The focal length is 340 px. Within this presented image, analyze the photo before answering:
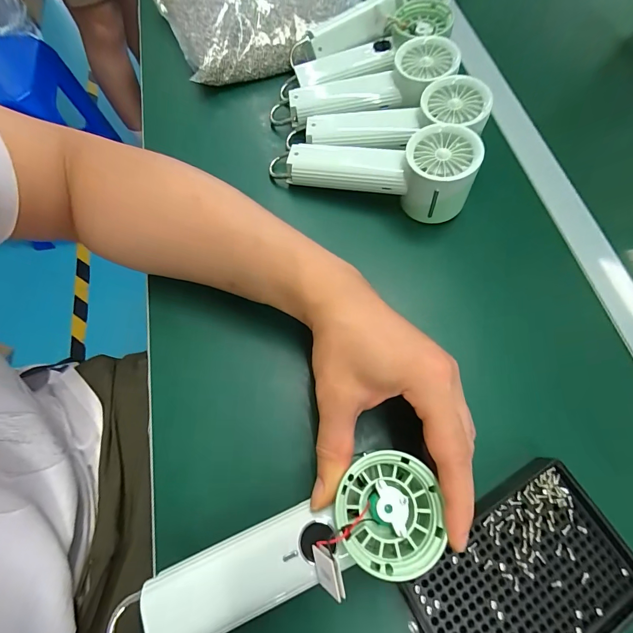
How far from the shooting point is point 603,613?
0.208 metres

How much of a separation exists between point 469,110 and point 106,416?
1.621 feet

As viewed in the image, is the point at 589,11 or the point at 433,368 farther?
the point at 589,11

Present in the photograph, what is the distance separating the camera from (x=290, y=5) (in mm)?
413

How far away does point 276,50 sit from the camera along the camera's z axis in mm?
403

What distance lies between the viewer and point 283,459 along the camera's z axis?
0.256 m

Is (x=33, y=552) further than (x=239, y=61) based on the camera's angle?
No

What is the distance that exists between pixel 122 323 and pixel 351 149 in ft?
4.466

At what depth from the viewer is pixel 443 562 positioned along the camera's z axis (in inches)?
8.55

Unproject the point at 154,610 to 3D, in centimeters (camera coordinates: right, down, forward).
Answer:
(-8.8, 15.9, 18.4)

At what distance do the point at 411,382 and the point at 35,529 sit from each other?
0.303 m

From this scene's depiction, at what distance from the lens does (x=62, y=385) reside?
39.1cm

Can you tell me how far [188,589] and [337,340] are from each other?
0.162 meters

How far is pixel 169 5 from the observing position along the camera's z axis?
0.429 m

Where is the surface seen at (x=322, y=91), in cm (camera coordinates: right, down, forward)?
(0.6, -24.4, 36.9)

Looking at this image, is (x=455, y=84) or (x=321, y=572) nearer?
(x=321, y=572)

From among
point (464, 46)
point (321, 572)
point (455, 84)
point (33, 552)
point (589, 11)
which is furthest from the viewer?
point (589, 11)

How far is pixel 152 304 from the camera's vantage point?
0.304 metres

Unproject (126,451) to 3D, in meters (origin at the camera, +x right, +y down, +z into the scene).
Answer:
(-0.211, 0.150, 0.377)

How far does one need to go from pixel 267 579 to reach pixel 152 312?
224 millimetres

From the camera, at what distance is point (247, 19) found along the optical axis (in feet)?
1.296

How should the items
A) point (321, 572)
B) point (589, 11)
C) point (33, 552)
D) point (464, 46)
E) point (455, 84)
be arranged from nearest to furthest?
point (321, 572)
point (33, 552)
point (455, 84)
point (464, 46)
point (589, 11)

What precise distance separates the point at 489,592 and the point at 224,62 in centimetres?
53.3
